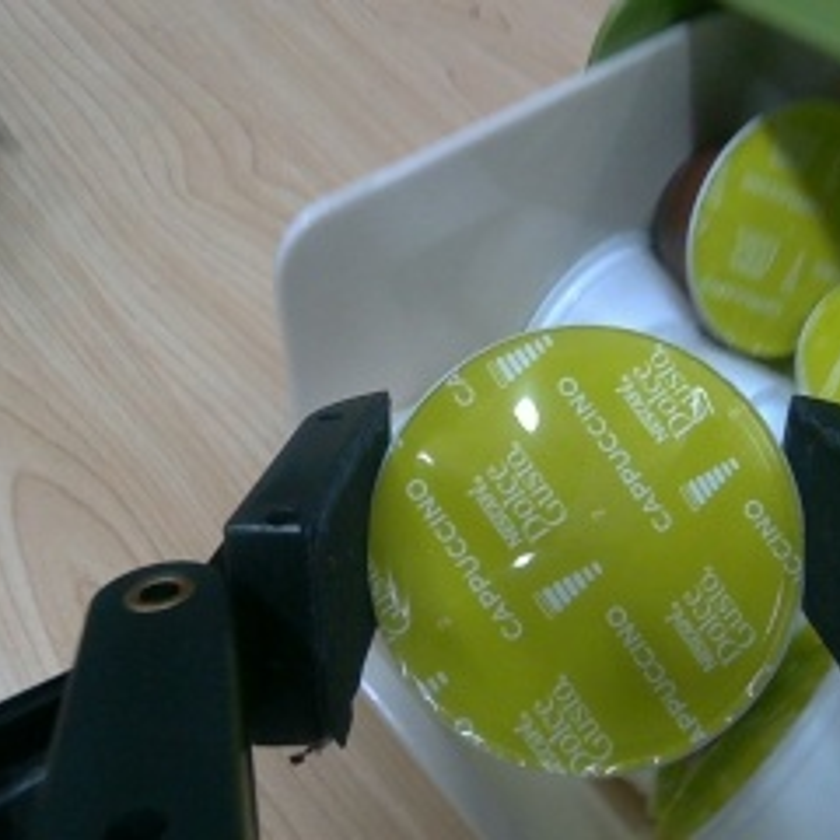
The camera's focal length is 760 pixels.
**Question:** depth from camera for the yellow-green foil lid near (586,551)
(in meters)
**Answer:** The yellow-green foil lid near (586,551) sits about 0.076 meters away.

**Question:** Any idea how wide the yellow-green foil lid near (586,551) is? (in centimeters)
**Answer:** Something like 4.4 centimeters.

